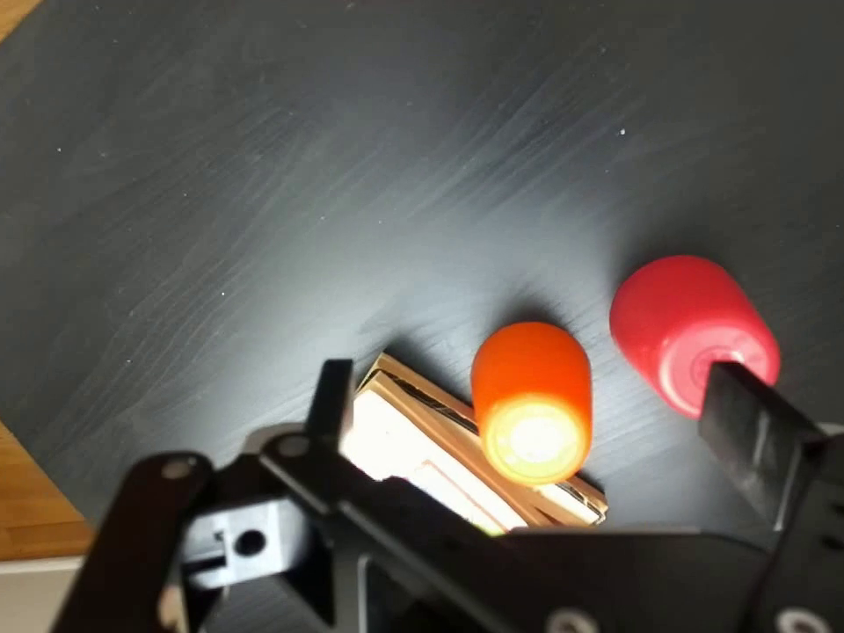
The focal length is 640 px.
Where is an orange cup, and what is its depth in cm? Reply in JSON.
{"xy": [530, 374], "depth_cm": 34.4}
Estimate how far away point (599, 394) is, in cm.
41.1
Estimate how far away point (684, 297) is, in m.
0.321
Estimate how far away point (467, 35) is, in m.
0.357
